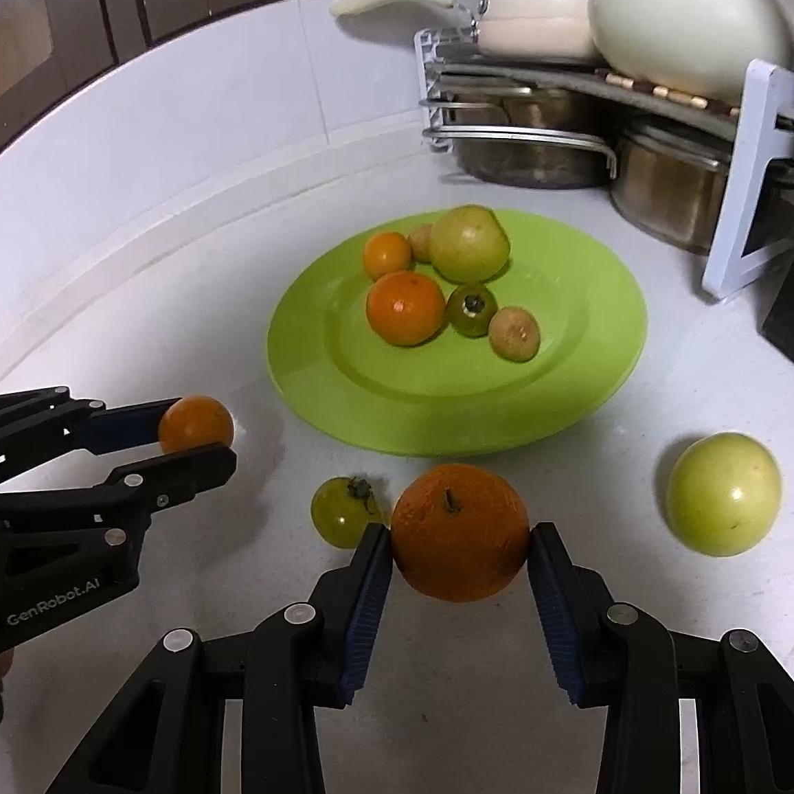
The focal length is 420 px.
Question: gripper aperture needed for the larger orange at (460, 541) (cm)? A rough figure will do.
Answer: A grasp on the larger orange at (460, 541) requires a jaw opening of about 4 centimeters.

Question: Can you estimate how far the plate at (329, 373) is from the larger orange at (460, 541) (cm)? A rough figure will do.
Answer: The distance separating the larger orange at (460, 541) and the plate at (329, 373) is roughly 14 centimeters.

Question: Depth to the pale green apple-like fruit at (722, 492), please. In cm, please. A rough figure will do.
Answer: The range from the camera to the pale green apple-like fruit at (722, 492) is 13 centimeters.

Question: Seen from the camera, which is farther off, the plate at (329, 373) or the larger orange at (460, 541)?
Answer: Seen from the camera, of the plate at (329, 373) and the larger orange at (460, 541) the further one is the plate.

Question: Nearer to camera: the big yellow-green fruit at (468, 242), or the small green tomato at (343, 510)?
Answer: Weighing the big yellow-green fruit at (468, 242) against the small green tomato at (343, 510) for camera distance, the nearer is the small green tomato.

